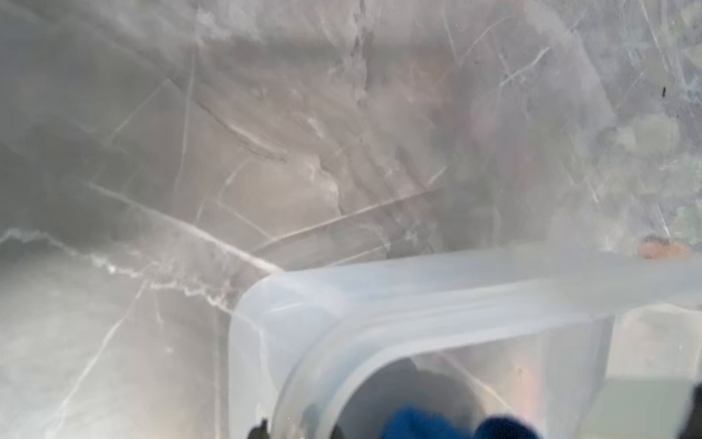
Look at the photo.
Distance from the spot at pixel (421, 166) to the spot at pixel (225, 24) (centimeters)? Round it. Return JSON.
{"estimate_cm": 10}

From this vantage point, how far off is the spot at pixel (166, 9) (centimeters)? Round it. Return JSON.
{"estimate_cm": 12}

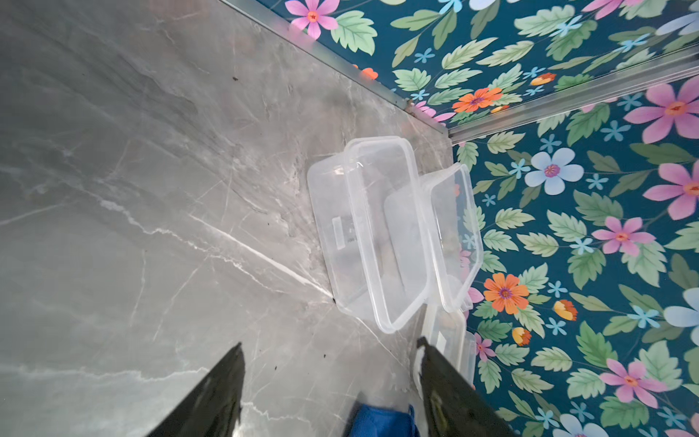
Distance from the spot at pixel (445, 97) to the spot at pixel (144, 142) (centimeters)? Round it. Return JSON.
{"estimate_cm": 49}

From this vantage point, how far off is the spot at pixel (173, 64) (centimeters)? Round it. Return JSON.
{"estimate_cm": 18}

